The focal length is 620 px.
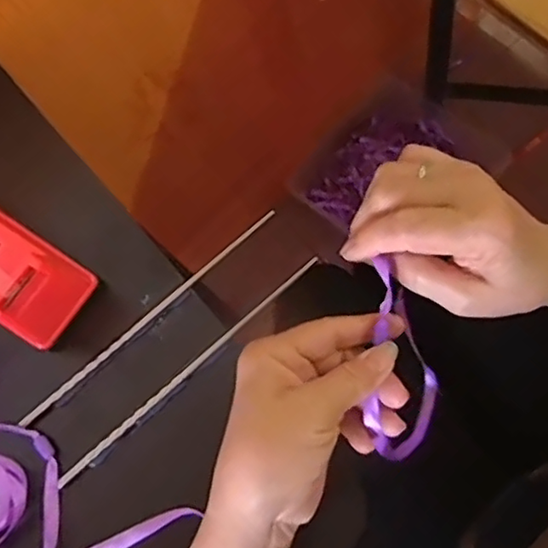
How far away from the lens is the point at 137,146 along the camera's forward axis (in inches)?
30.91

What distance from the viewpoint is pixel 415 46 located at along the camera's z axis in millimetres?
1033

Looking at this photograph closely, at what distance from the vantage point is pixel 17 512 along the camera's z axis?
0.412 m

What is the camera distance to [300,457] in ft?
0.976

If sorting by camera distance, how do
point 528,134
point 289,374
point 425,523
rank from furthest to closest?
1. point 528,134
2. point 425,523
3. point 289,374

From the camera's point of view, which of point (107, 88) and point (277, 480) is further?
point (107, 88)

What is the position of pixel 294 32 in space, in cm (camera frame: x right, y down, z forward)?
(3.1, -35.1, 88.9)

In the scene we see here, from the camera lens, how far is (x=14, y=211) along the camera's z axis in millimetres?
636

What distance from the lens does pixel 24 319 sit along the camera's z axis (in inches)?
16.05

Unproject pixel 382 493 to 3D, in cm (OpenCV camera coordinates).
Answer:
(9.4, 18.8, 53.3)

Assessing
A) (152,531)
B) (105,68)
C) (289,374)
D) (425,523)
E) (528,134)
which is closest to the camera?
(289,374)

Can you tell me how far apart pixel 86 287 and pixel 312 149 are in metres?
0.706

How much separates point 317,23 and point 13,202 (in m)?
0.515

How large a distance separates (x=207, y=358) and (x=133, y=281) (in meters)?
0.296

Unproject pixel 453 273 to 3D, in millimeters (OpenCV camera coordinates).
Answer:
(95, 0, 321)

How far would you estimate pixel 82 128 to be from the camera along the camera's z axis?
0.701 meters

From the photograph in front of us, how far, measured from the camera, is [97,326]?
0.466m

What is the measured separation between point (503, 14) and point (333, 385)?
36.1 centimetres

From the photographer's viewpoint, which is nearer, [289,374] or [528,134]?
[289,374]

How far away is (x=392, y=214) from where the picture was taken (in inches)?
12.15

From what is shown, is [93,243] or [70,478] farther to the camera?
[93,243]

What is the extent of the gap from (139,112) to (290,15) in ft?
0.881

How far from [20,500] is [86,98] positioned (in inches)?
16.96
